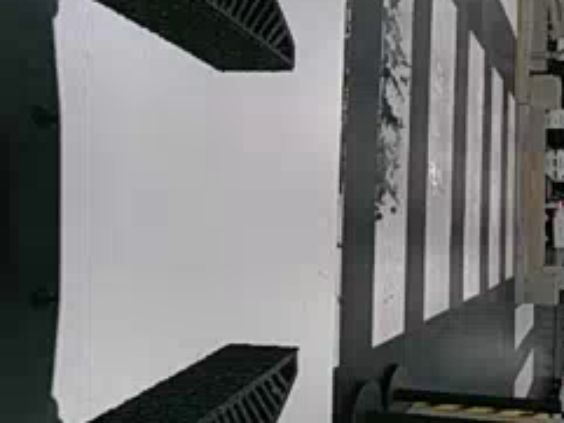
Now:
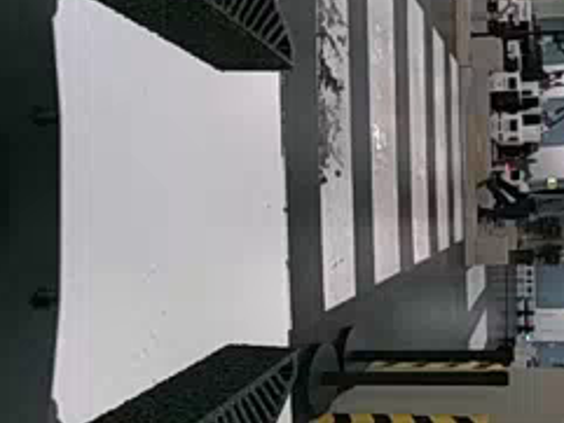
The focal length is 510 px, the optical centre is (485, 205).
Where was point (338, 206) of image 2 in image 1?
[391, 243]
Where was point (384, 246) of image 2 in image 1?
[435, 283]
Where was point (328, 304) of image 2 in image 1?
[376, 341]
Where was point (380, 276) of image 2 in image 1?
[429, 313]
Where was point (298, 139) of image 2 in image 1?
[357, 176]
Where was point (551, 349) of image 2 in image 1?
out of view
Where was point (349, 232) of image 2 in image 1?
[401, 268]
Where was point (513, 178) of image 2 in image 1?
out of view
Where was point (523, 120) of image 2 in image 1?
out of view
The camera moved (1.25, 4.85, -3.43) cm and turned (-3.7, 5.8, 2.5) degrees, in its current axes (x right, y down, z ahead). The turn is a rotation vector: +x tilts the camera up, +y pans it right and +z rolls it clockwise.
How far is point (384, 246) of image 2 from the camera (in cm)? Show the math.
Match in image 1: (435, 283)
Lens distortion: small
With the camera's turn undone = (435, 283) rotated by (3.7, -5.8, -2.5) degrees = (386, 254)
Shift in y = 254 − 246 = 8 px, too small to triangulate
Estimated depth ≈ 339.8 cm
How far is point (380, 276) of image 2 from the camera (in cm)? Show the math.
Match in image 1: (429, 313)
Lens distortion: small
With the camera's turn undone = (429, 313) rotated by (3.7, -5.8, -2.5) degrees = (381, 284)
Shift in y = 284 − 276 = 8 px, too small to triangulate
Estimated depth ≈ 327.7 cm
